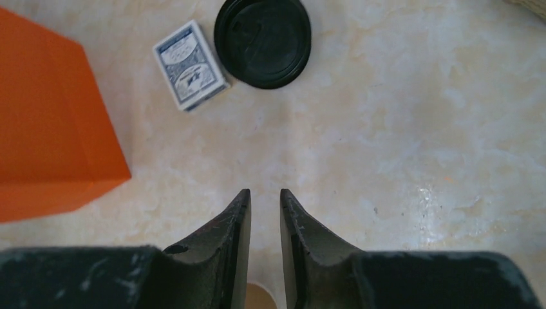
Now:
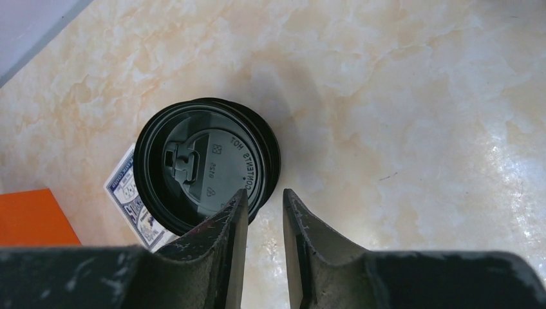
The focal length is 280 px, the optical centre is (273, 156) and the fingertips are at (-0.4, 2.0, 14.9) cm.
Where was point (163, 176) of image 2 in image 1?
[226, 38]
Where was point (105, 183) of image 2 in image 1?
[154, 46]
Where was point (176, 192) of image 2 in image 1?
[232, 52]
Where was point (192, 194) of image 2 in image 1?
[246, 55]
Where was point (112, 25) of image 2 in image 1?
out of view
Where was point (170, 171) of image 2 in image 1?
[234, 36]
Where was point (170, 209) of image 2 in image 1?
[224, 63]
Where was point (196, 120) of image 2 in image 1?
[266, 5]
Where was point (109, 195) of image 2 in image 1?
[155, 56]
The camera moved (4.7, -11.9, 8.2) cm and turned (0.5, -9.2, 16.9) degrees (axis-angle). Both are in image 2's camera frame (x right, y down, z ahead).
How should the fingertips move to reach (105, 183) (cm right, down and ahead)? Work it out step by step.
Same point in image 1: (154, 46)
Lens distortion: small
With the camera's turn undone = (154, 46) rotated by (-0.5, 9.2, -16.9) degrees = (180, 86)
Disparity in y = 86 - 183 = -97 px
Pixels from centre = 86 - 156 = -70 px
Depth = (focal length · move down - pixels from centre · move ahead) / disparity = (280 · (-11.9) - (-70) · 8.2) / (-97) = (-3332 - (-574)) / (-97) = -2758 / (-97) = 28.4 cm
Right of the camera ≈ -17.2 cm
Down from the camera ≈ 2.8 cm
From the fingertips = (right, down, depth) - fingertips = (-17.2, 2.8, 28.4) - (-0.4, 2.0, 14.9) = (-16.8, 0.8, 13.5) cm
Between the fingers? no
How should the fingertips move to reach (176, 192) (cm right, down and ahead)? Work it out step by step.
Same point in image 1: (232, 52)
Lens distortion: small
With the camera's turn undone = (232, 52) rotated by (-0.5, 9.2, -16.9) degrees = (249, 66)
Disparity in y = 66 - 192 = -126 px
Pixels from centre = 66 - 156 = -90 px
Depth = (focal length · move down - pixels from centre · move ahead) / disparity = (280 · (-11.9) - (-90) · 8.2) / (-126) = (-3332 - (-738)) / (-126) = -2594 / (-126) = 20.6 cm
Right of the camera = (x - centre x) · depth / focal length = (176 - 273) · 20.6 / 280 = -7.1 cm
Down from the camera = (y - centre y) · depth / focal length = (192 - 156) · 20.6 / 280 = 2.6 cm
From the fingertips = (right, down, depth) - fingertips = (-7.1, 2.6, 20.6) - (-0.4, 2.0, 14.9) = (-6.7, 0.6, 5.7) cm
Between the fingers? no
